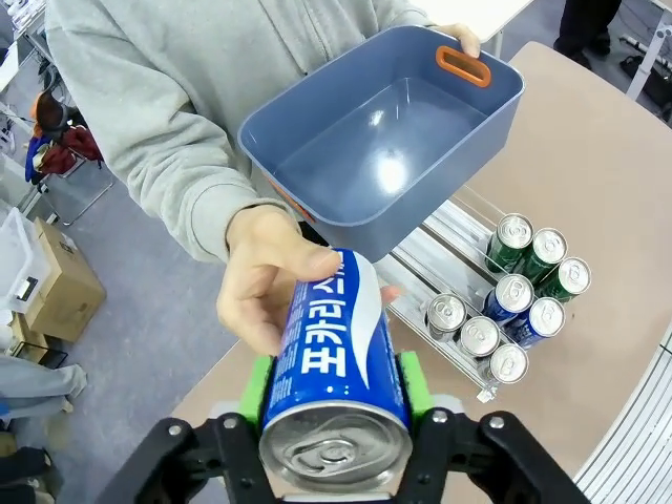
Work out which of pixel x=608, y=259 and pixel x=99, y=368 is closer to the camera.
It looks like pixel x=608, y=259 is nearer.

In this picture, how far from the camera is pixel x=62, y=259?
I'd estimate 161.8 centimetres.

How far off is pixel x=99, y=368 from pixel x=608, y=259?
Looks like 217.4 centimetres.

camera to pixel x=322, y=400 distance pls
About 10.3 centimetres.

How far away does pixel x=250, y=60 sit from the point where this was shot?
About 40.9 centimetres.

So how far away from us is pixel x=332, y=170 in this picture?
It's roughly 45.4 centimetres from the lens.

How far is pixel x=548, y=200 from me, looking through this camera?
The camera is 62.3 centimetres from pixel x=548, y=200.

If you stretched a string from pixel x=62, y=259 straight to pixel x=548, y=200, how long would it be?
Straight line: 209.4 centimetres.

